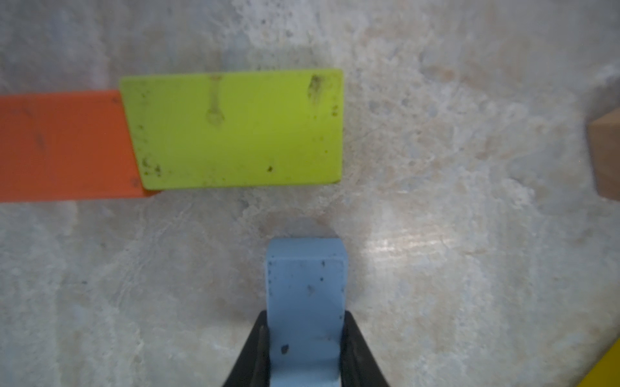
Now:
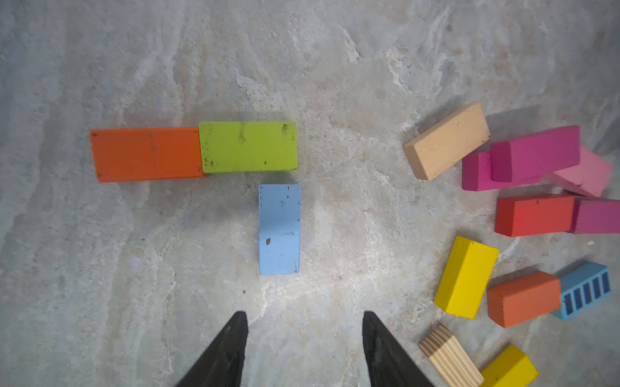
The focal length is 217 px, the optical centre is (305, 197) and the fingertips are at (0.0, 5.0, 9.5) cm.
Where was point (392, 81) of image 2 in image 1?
out of view
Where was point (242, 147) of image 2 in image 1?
[219, 135]
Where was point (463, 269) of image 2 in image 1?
out of view
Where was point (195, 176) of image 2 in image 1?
[132, 196]
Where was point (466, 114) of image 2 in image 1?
out of view
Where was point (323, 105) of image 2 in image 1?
[410, 27]
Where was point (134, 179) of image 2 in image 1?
[22, 200]
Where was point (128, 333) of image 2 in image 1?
out of view
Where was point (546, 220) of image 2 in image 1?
out of view
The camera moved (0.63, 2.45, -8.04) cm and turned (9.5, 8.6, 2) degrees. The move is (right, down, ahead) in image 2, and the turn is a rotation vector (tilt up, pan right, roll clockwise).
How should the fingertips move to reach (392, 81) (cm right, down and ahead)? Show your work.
Match in image 1: out of view, so can't triangulate
Estimated depth ≈ 16.4 cm
Right of the camera ≈ 6.6 cm
Down from the camera ≈ -8.2 cm
From the fingertips = (right, down, depth) - fingertips = (6.6, -8.2, 16.4) - (0.0, 5.0, 9.5) = (6.6, -13.2, 6.9) cm
Between the fingers? no
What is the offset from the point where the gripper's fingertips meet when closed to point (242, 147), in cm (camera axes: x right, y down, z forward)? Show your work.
Match in image 1: (219, 135)
Lens distortion: small
With the camera's turn undone = (219, 135) rotated by (-9.5, -8.6, -2) degrees = (181, 173)
Shift in x = 181 - 242 = -61 px
Pixels from centre = 181 - 305 = -124 px
Depth = (focal length × move right - pixels from centre × move ahead) / shift = (217 × 0.63 - (-124) × (-8.04)) / (-61) = (136.71 - 996.96) / (-61) = -860.25 / (-61) = 14.1 cm
Right of the camera ≈ -4.1 cm
Down from the camera ≈ -3.0 cm
From the fingertips = (right, down, depth) - fingertips = (-4.1, -3.0, 14.1) - (0.0, 5.0, 9.5) = (-4.1, -8.0, 4.6) cm
Between the fingers? no
